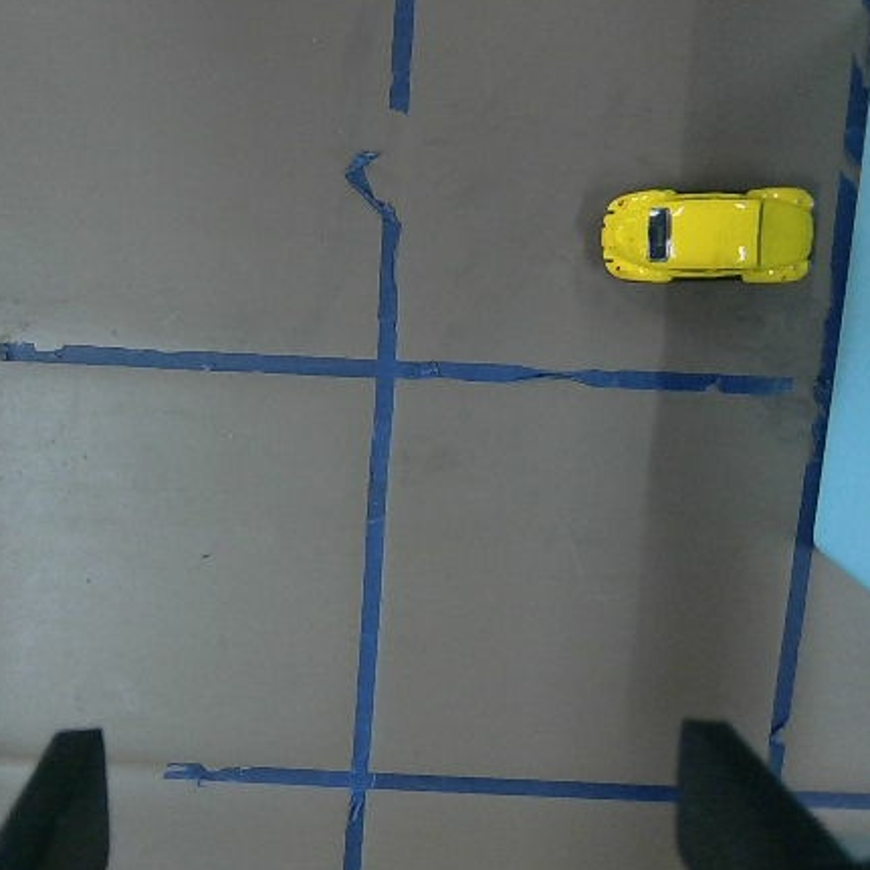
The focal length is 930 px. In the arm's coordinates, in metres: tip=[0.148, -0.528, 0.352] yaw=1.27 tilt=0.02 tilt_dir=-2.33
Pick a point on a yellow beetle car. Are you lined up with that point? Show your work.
Yellow beetle car: pixel (665, 235)
Going straight down, the gripper lands at: (351, 457)
Error right in the picture ~ 0.158 m
Error up in the picture ~ 0.115 m
Picture right, in the arm's axes = (cos(yaw), sin(yaw)) = (cos(1.27), sin(1.27)) = (0.296, 0.955)
Picture up, in the arm's axes = (-sin(yaw), cos(yaw)) = (-0.955, 0.296)
Move = error right * picture right + error up * picture up = 0.158 * (0.296, 0.955) + 0.115 * (-0.955, 0.296) = (-0.063, 0.185) m
Goal = tip + move = (0.148, -0.528) + (-0.063, 0.185) = (0.085, -0.343) m
Distance to move = sqrt((-0.063)**2 + 0.185**2) = 0.195 m
Lined up (within 0.02 m)? 0.195 >= 0.02, so no
